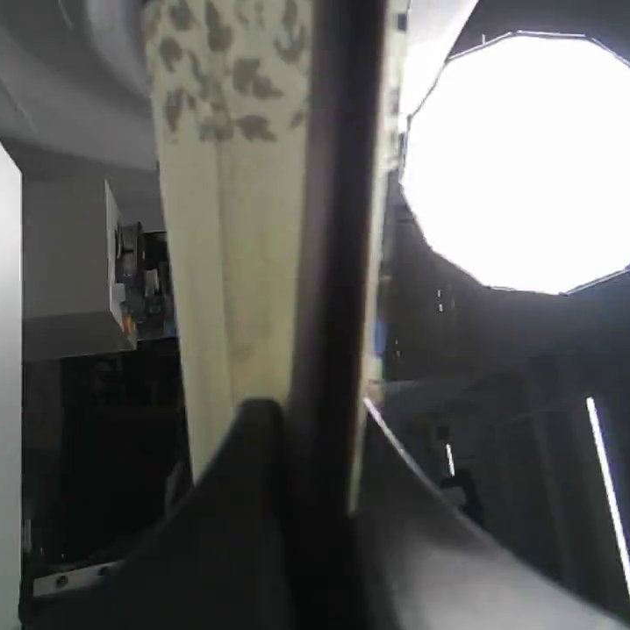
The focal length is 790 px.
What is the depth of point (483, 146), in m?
3.094
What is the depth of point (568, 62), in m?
3.015
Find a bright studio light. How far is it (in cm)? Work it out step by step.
Position in the image: (540, 172)
Edge pixels: (527, 289), (553, 37)
Size in the image = √((553 − 527)² + (289 − 37)²) = 253 px
Physical size ≈ 99.3 cm
Depth = focal length × physical size ÷ size in the image = 790 × 99.3 ÷ 253 = 310.1 cm
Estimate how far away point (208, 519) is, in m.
0.082
